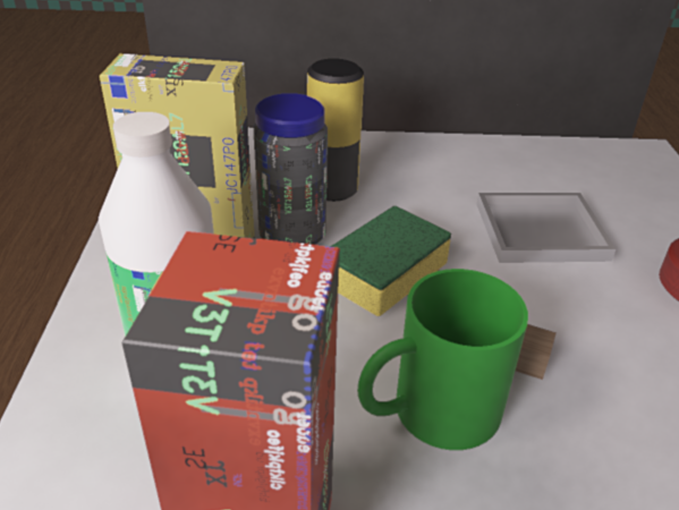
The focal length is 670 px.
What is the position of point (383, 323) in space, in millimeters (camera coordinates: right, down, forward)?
(36, 56, 548)

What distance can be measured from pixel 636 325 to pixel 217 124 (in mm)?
377

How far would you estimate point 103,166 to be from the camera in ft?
7.788

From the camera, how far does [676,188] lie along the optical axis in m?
0.731

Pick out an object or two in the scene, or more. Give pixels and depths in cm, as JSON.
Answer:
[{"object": "can", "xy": [340, 120], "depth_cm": 63.1}, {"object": "mug", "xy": [447, 374], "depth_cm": 40.9}, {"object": "jar", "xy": [290, 168], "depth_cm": 56.1}, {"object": "box", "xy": [240, 407], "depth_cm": 26.6}]

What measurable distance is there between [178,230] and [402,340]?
150 millimetres

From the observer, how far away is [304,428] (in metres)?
0.268

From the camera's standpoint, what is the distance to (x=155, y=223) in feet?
1.289

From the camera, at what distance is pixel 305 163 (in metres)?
0.562

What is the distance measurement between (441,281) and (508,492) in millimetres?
142

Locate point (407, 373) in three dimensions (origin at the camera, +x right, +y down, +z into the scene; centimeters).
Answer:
(4.5, 7.7, 43.9)

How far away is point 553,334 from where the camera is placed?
0.505m

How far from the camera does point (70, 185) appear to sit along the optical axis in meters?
2.269

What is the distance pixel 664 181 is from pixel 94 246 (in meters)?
0.605

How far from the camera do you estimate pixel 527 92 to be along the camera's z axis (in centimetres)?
90.1
